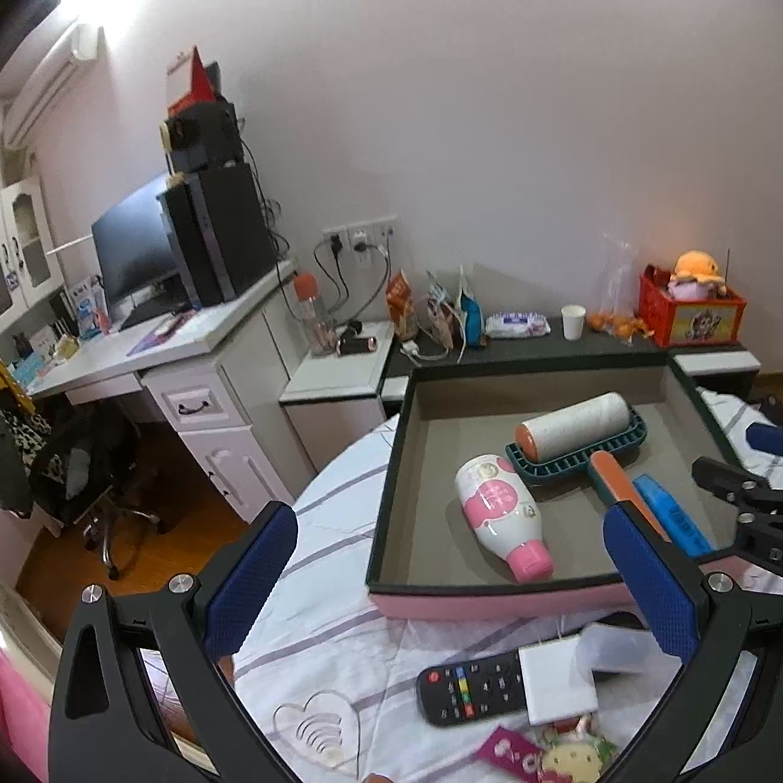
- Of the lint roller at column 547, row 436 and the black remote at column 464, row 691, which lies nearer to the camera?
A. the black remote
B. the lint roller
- A. the black remote
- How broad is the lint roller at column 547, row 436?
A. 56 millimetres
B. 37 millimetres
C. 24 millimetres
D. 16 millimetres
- B. 37 millimetres
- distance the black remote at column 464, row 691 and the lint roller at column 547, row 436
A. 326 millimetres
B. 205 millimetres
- B. 205 millimetres
